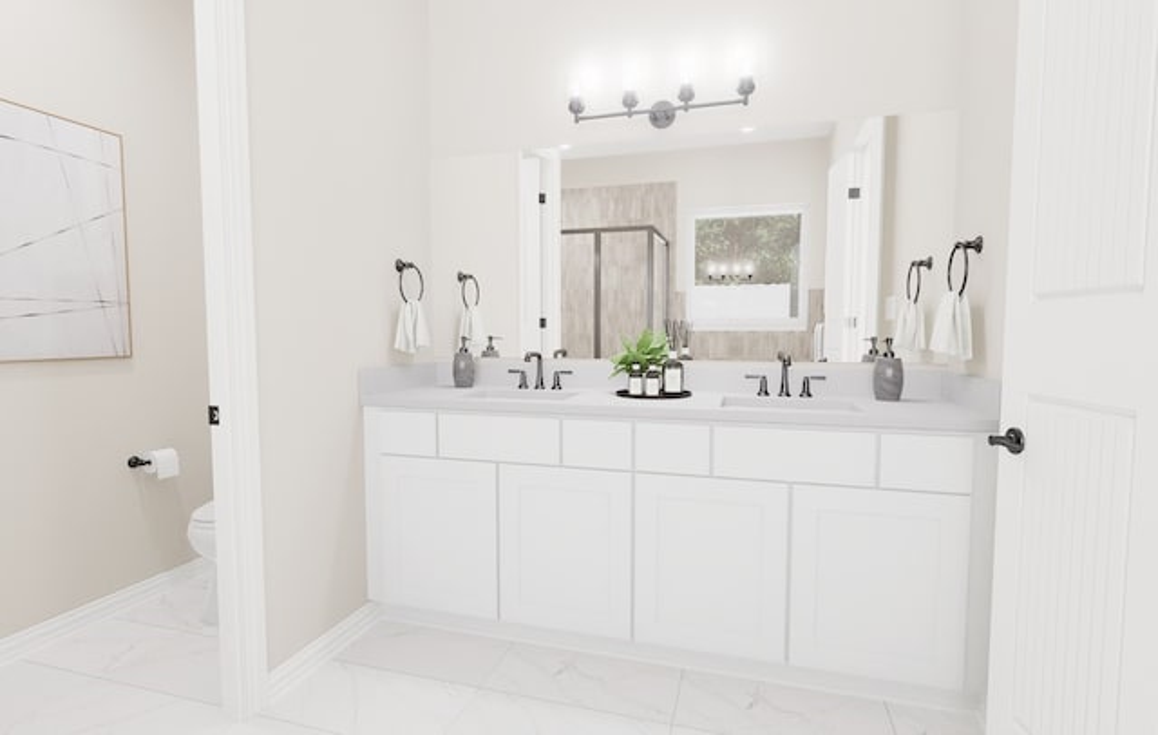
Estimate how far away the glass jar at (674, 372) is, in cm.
220.7
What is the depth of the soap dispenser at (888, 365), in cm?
204.1
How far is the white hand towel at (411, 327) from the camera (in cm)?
231.6
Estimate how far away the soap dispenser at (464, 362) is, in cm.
250.4
